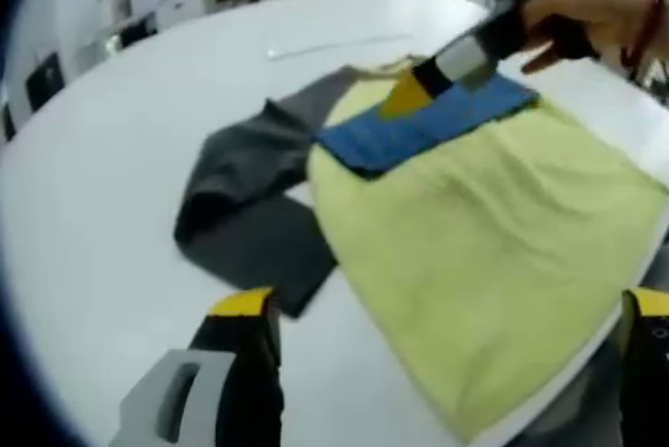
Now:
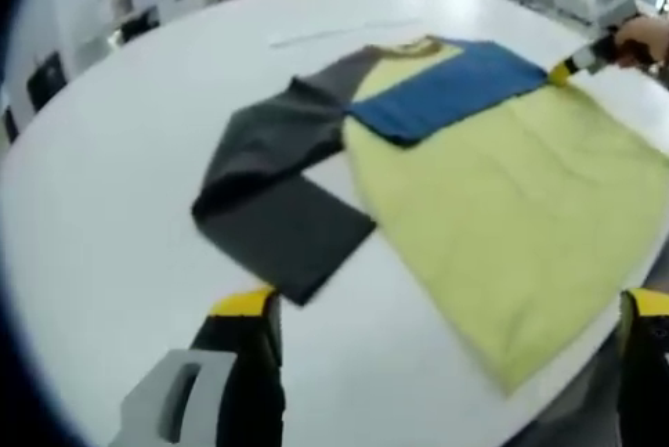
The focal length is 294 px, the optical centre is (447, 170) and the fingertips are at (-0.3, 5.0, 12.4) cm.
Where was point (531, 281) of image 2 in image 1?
[496, 323]
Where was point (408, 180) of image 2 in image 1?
[370, 216]
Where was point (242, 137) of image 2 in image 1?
[215, 160]
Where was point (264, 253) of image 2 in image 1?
[241, 276]
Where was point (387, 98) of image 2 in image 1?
[358, 124]
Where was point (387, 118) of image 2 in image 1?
[355, 146]
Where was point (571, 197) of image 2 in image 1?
[546, 229]
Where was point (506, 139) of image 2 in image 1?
[480, 167]
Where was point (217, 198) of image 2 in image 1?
[194, 219]
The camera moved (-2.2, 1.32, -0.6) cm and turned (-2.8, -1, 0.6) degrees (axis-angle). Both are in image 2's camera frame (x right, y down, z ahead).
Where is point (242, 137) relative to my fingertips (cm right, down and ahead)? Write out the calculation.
Same point in image 1: (215, 160)
Lens distortion: too large to triangulate
Depth by eye: about 23.7 cm
Right of the camera: about -20.2 cm
Down from the camera: about -3.2 cm
From the fingertips = (right, down, depth) - fingertips = (-20.2, -3.2, 23.7) - (-0.3, 5.0, 12.4) = (-19.9, -8.2, 11.3) cm
Is that point where the fingertips would close? no
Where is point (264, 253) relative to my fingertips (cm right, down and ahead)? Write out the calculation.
Same point in image 1: (241, 276)
Lens distortion: too large to triangulate
Depth by eye: about 17.3 cm
Right of the camera: about -13.0 cm
Down from the camera: about 5.9 cm
From the fingertips = (right, down, depth) - fingertips = (-13.0, 5.9, 17.3) - (-0.3, 5.0, 12.4) = (-12.7, 0.9, 4.9) cm
Is that point where the fingertips would close? no
